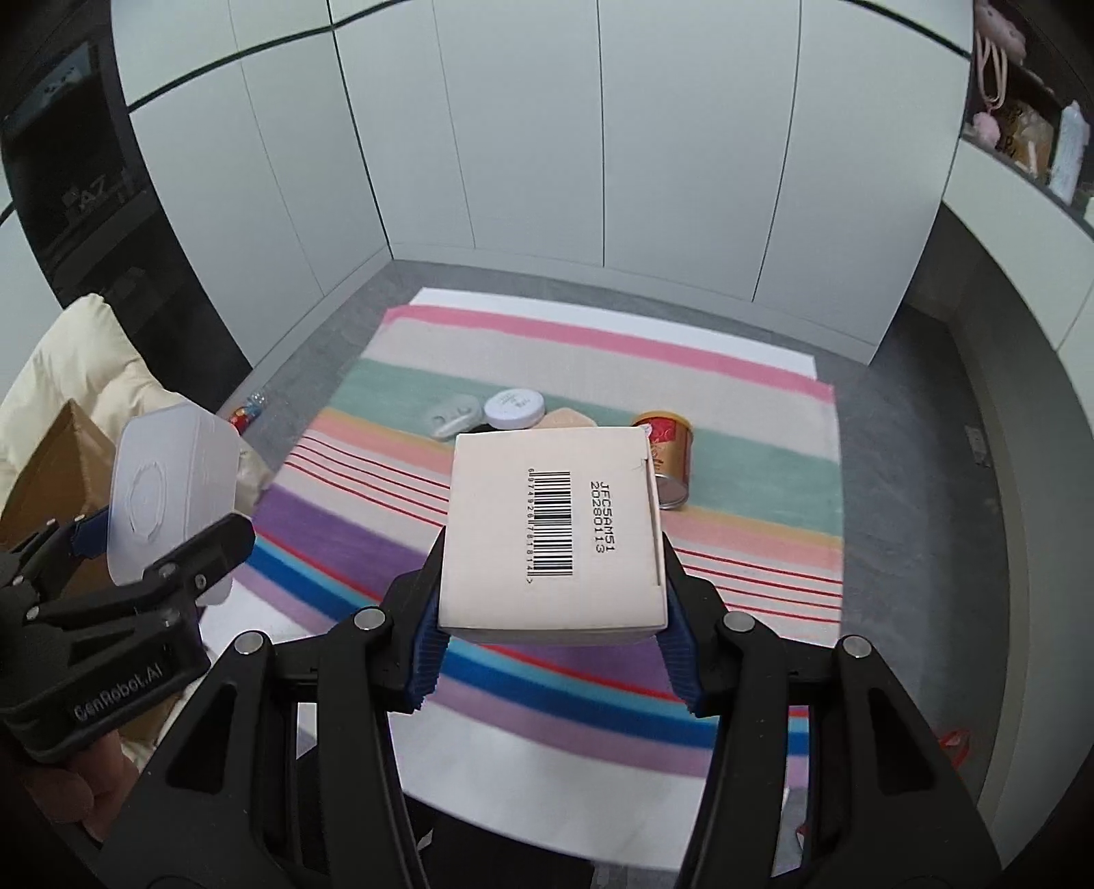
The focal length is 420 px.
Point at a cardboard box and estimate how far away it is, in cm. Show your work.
Pixel: (552, 538)
Endpoints: (446, 535), (660, 535)
Size in pixels = 660 - 446 = 214 px
Real size ≈ 4.9 cm
Distance from the camera = focal length * real size / size in pixels = 420 * 4.9 / 214 = 9.6 cm
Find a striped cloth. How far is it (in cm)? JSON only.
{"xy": [351, 513], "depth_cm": 35.6}
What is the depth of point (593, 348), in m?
0.464
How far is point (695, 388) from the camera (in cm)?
42.0
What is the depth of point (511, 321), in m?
0.503
